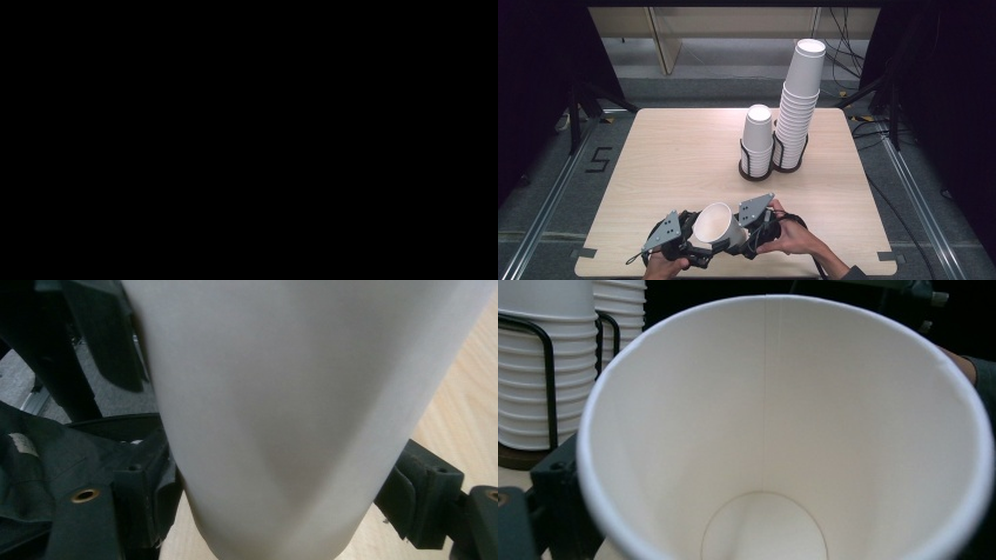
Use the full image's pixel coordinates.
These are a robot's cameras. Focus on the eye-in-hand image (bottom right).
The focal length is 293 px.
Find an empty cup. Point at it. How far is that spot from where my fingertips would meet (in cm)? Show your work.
Where the fingertips would meet: at (760, 417), depth ≈ 11.4 cm
Empty cup: at (788, 439), depth ≈ 14.6 cm
Ahead = object depth - fingertip depth = 14.6 - 11.4 = 3.2 cm
Right of the fingertips ≈ 1.6 cm
Down from the fingertips ≈ 1.3 cm
Distance = sqrt(ahead^2 + right^2 + down^2) = sqrt(3.2^2 + 1.6^2 + 1.3^2) = 3.8 cm
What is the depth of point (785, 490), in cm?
16.6
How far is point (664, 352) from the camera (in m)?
0.095
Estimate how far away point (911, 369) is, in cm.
8.4
